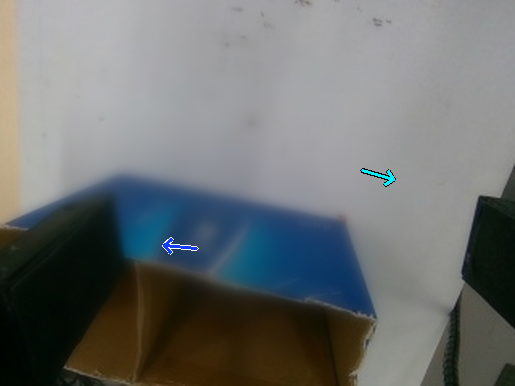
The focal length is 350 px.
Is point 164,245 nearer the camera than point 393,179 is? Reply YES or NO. YES
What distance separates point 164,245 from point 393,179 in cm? about 23.1 cm
